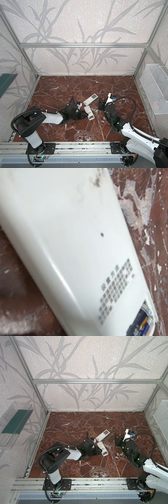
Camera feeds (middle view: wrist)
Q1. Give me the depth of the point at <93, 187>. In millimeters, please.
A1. 92mm

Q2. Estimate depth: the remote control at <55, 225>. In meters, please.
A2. 0.081m

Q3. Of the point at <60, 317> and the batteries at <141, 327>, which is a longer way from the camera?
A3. the batteries at <141, 327>

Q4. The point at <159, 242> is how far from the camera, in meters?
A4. 0.179m

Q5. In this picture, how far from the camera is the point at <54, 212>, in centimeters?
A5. 8.0cm

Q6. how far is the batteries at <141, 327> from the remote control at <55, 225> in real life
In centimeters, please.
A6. 7.8cm

